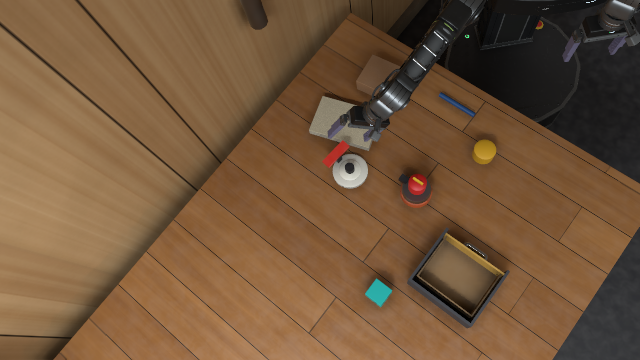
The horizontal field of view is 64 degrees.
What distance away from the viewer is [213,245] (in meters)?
1.741

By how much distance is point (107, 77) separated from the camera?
1282 mm

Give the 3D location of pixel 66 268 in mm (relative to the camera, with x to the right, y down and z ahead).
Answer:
(-791, 276, 1610)

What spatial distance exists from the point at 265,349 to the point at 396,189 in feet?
2.181

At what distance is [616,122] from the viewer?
2450 mm

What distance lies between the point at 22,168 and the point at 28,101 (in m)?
0.188

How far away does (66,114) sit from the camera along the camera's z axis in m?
1.245

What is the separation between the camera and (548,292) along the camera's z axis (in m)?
1.565

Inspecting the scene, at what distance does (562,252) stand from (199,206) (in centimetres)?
119.2

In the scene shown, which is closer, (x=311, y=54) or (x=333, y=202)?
(x=333, y=202)

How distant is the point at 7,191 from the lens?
1.237 meters

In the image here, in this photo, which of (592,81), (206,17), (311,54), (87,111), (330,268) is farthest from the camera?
(592,81)

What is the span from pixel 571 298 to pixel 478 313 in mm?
308

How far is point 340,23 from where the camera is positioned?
7.083 feet

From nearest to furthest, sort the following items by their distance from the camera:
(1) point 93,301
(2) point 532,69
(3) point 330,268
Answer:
1. (3) point 330,268
2. (1) point 93,301
3. (2) point 532,69

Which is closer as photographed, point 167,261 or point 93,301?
point 167,261

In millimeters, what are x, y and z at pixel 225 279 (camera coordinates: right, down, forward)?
(-311, 328, 1699)

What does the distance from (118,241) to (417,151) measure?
3.493 feet

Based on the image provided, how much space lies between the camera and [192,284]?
1708 millimetres

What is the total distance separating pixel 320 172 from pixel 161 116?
55.4 centimetres

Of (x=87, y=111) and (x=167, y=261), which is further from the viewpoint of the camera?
(x=167, y=261)

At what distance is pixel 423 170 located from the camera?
1733 mm

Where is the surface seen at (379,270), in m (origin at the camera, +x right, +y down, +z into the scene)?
(0.190, 0.289, 1.647)
